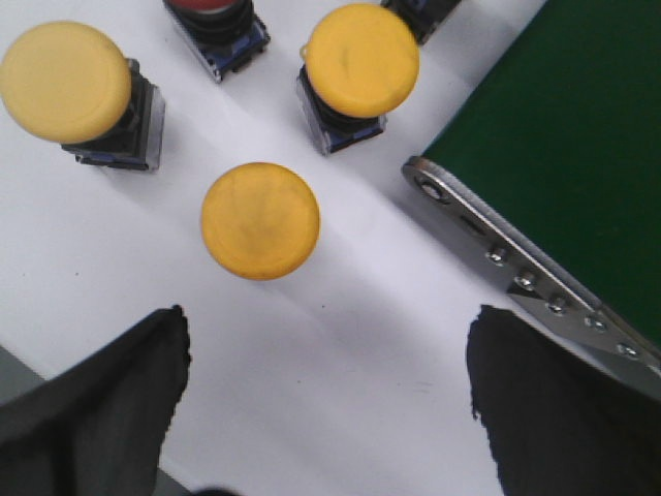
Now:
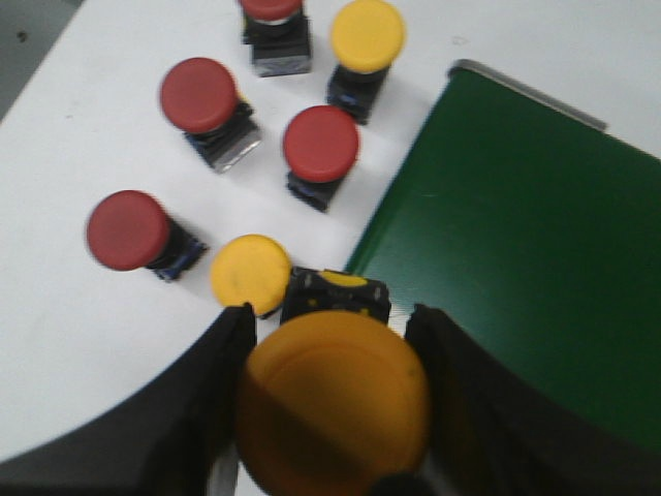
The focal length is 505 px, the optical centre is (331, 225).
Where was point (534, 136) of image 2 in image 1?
out of view
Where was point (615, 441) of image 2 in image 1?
on the gripper
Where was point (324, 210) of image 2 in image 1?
[426, 35]
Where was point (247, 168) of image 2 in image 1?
out of view
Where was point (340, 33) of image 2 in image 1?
out of view
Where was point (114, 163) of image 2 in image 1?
out of view
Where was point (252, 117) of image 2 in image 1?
out of view
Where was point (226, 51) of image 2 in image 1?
out of view
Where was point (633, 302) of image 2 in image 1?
out of view
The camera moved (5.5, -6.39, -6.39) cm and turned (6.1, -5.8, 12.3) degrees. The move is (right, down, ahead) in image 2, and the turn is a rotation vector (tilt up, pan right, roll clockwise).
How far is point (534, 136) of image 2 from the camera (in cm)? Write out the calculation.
Match in image 1: out of view, so can't triangulate
Estimated depth ≈ 24.9 cm
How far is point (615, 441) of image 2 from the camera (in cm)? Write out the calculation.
Match in image 1: it moves with the camera, so can't triangulate
Estimated depth ≈ 7.0 cm
